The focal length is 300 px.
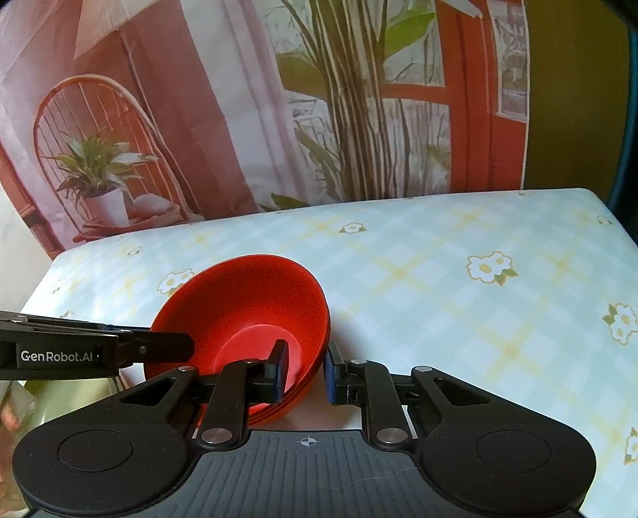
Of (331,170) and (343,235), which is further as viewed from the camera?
(331,170)

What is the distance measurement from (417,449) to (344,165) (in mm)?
370

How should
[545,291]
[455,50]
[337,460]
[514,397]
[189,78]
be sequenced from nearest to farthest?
[337,460] → [514,397] → [545,291] → [455,50] → [189,78]

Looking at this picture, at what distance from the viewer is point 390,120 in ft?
1.004

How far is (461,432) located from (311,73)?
0.360m

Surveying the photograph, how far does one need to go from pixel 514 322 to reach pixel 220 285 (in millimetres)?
211

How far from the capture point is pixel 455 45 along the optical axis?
0.217 m

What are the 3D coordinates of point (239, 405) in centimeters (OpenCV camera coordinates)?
(-1.7, 3.2, 6.9)

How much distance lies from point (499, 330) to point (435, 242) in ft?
0.355

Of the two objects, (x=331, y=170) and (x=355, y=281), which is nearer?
(x=355, y=281)

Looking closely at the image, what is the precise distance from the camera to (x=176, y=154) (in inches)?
15.98

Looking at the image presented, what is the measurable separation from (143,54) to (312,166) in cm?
30.1

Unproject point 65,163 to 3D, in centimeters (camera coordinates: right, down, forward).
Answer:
(-50.7, -24.3, 43.6)

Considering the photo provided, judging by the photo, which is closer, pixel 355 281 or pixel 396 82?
pixel 355 281

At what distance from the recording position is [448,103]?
0.883ft

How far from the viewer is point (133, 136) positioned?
1.254 feet

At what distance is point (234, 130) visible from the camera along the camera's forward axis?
364mm

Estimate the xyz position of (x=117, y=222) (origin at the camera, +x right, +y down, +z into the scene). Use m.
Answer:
(-0.402, -0.118, 0.530)

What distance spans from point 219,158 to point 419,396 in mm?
423

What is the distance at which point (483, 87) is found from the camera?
24.2cm

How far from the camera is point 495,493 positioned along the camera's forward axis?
0.034 meters

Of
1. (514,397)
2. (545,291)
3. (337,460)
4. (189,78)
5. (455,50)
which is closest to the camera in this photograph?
(337,460)

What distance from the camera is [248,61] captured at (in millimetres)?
285
